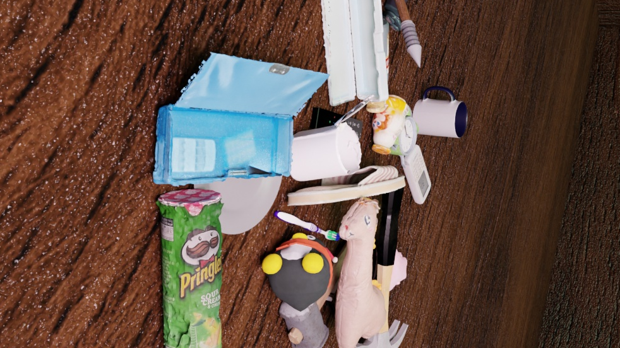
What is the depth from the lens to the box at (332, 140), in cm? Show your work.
Edges: (372, 96), (294, 179)
Physical size across the line of sight ~ 16.7 cm
Size in pixels = sqrt((372 - 294)**2 + (179 - 96)**2) = 114 px
Focal length ~ 580 px
Depth = focal length * physical size / size in pixels = 580 * 16.7 / 114 = 85.0 cm
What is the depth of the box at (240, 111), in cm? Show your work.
Edges: (154, 182), (327, 75)
Physical size across the line of sight ~ 25.5 cm
Size in pixels = sqrt((327 - 154)**2 + (182 - 75)**2) = 203 px
Depth = focal length * physical size / size in pixels = 580 * 25.5 / 203 = 72.9 cm
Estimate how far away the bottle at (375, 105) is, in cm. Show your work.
Edges: (389, 24), (372, 113)
Physical size across the line of sight ~ 16.1 cm
Size in pixels = sqrt((389 - 372)**2 + (113 - 24)**2) = 91 px
Depth = focal length * physical size / size in pixels = 580 * 16.1 / 91 = 102.6 cm
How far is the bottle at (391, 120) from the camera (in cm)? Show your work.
Edges: (402, 98), (373, 150)
Physical size across the line of sight ~ 11.3 cm
Size in pixels = sqrt((402 - 373)**2 + (150 - 98)**2) = 60 px
Depth = focal length * physical size / size in pixels = 580 * 11.3 / 60 = 109.2 cm
